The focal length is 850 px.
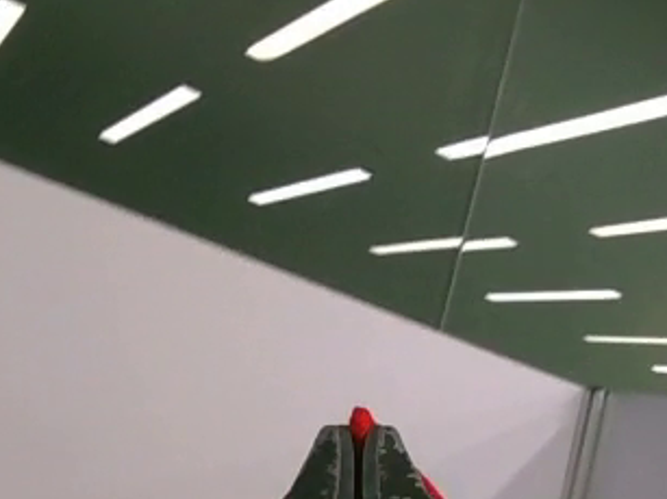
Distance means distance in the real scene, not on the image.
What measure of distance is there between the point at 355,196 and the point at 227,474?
0.505 meters

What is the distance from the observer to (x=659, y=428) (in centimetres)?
117.2

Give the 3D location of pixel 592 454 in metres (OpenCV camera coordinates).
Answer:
(0.391, 0.310, 1.243)

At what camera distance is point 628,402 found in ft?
4.042

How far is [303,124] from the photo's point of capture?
1217 mm

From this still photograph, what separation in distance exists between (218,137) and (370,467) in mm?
1057

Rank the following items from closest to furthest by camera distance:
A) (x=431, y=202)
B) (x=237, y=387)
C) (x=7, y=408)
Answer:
(x=7, y=408) < (x=237, y=387) < (x=431, y=202)

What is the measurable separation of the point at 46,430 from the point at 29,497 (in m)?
0.065

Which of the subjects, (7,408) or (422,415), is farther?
(422,415)

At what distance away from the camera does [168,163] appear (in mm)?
1112

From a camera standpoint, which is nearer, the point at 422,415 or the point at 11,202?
the point at 11,202

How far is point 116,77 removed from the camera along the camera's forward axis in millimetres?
1066

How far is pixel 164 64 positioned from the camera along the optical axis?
43.18 inches

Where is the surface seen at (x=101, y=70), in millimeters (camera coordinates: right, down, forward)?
(-277, -211, 1055)

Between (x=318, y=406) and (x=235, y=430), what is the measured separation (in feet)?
0.369

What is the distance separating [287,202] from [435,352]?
302 mm

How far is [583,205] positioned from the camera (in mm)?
1533

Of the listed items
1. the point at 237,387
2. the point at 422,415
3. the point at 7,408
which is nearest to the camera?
the point at 7,408

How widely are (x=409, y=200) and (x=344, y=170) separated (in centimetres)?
13.0

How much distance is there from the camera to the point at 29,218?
0.802 m

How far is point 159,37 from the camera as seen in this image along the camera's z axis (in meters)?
1.089

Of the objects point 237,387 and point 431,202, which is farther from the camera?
point 431,202

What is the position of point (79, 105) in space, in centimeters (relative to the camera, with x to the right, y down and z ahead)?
(-30.1, -16.9, 104.5)
